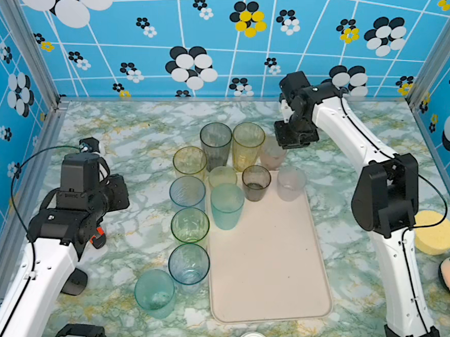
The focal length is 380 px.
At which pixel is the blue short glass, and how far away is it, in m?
(185, 191), 0.929 m
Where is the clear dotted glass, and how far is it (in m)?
(290, 182), 1.009 m
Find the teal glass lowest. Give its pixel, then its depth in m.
(155, 292), 0.843 m
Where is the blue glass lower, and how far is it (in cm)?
(188, 267), 86.0 cm
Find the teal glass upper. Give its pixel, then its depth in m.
(228, 201), 0.939 m
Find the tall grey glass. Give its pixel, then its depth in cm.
(215, 146), 95.7 cm
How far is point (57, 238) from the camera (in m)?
0.529
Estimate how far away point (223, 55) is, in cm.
114.9
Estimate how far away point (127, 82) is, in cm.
122.3
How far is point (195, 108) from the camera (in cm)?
121.2
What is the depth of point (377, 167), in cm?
60.9
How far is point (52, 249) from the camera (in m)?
0.516
